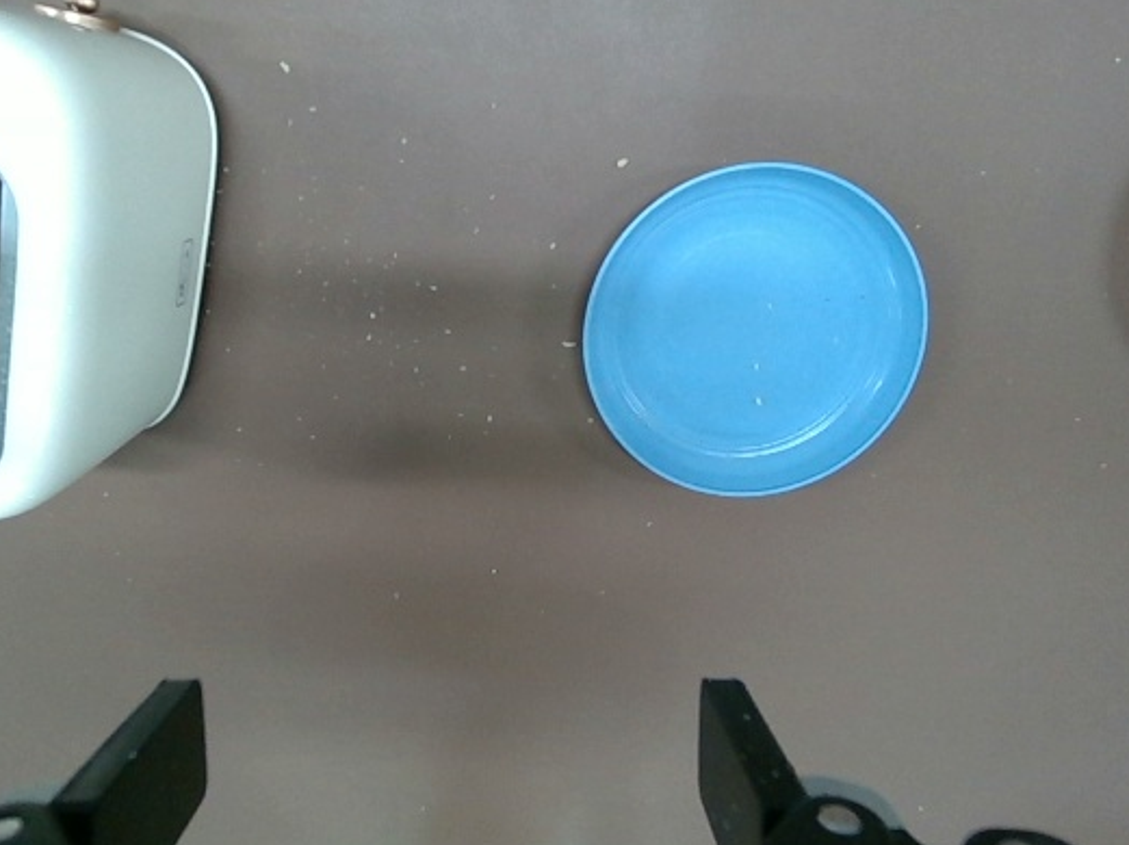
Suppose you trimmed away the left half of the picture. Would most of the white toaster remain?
no
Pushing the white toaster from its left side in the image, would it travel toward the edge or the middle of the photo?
the middle
